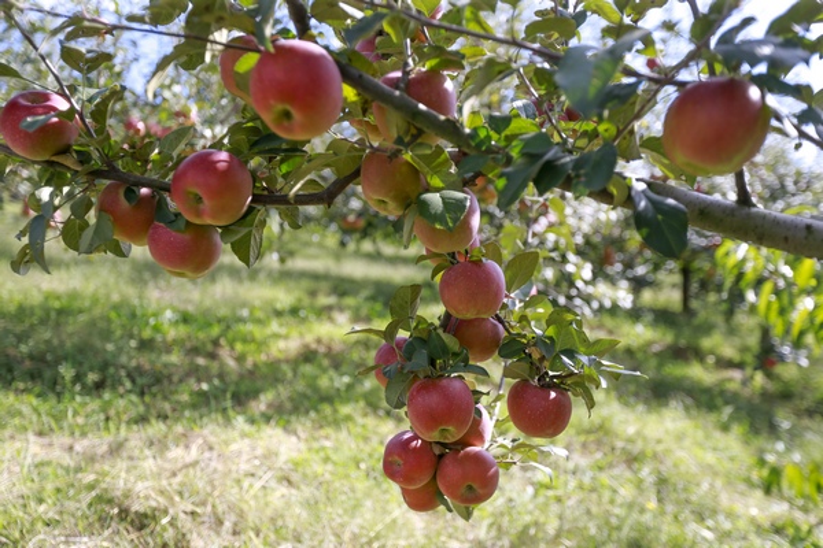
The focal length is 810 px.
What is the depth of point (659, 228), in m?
0.636
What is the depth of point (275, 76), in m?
0.623
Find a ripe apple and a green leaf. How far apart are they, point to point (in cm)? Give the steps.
Ripe apple: pixel (715, 126), depth ≈ 60.8 cm
Green leaf: pixel (764, 52), depth ≈ 55.3 cm
Difference across the image ≈ 4.3 cm
Depth difference = 60.8 - 55.3 = 5.5 cm
Distance = √(difference across the image² + depth difference²) = √(4.3² + 5.5²) = 7.0 cm
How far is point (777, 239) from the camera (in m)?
0.704
